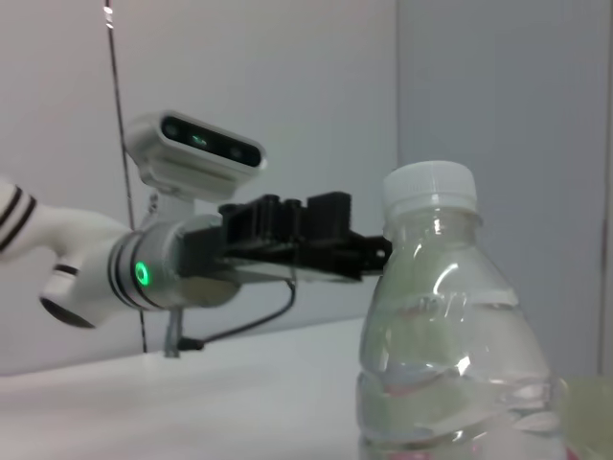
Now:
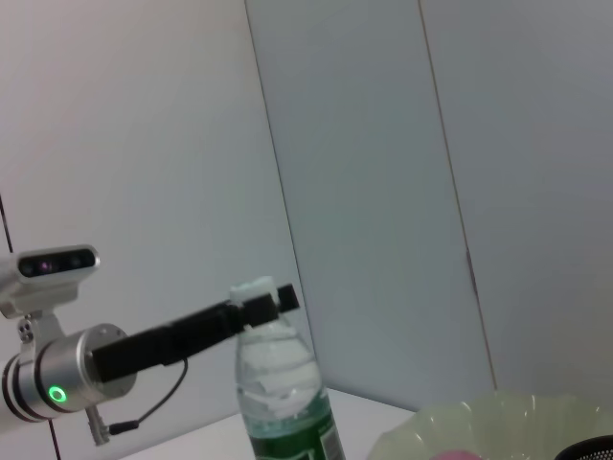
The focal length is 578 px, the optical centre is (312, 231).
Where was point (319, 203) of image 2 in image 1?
[438, 127]
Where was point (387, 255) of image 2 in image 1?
[505, 200]
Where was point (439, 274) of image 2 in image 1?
[562, 234]
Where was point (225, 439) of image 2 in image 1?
[298, 348]
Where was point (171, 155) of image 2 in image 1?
[290, 50]
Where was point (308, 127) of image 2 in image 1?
[444, 40]
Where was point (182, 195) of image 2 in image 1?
[294, 94]
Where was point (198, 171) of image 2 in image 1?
[315, 71]
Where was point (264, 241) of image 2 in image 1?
[370, 158]
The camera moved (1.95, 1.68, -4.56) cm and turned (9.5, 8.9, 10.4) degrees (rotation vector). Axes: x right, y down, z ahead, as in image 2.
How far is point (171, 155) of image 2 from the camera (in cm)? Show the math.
In image 1: (290, 50)
Lens distortion: small
Without the rotation = (290, 50) rotated by (-9.5, -8.9, -10.4) degrees = (178, 163)
Disparity in y = 163 - 155 = 8 px, too small to triangulate
Estimated depth: about 86.0 cm
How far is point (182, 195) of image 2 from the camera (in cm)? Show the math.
In image 1: (294, 94)
Lens distortion: small
Without the rotation = (294, 94) rotated by (-9.5, -8.9, -10.4) degrees = (189, 204)
Disparity in y = 204 - 195 = 9 px, too small to triangulate
Estimated depth: about 86.5 cm
